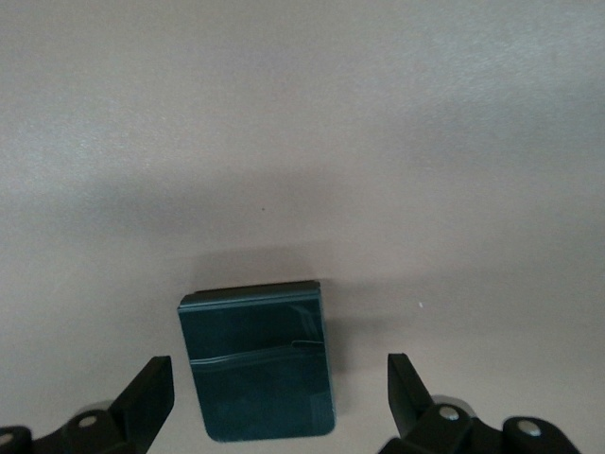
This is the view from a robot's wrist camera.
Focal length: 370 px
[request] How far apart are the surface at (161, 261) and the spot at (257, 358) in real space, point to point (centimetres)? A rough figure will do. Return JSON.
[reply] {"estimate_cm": 7}
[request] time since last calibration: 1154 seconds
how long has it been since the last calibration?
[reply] 1154 seconds
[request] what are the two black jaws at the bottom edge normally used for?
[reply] gripping and picking things up
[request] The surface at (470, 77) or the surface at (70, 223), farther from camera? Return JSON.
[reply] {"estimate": "surface at (70, 223)"}
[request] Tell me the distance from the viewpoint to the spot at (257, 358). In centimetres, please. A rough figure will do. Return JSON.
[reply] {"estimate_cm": 18}
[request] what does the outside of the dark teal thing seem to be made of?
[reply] glossy plastic or glass
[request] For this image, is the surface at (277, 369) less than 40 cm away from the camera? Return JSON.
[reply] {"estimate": true}
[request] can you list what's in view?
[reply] a shiny dark teal squarish object and two black gripper fingers on a pale grey surface.
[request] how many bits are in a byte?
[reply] eight
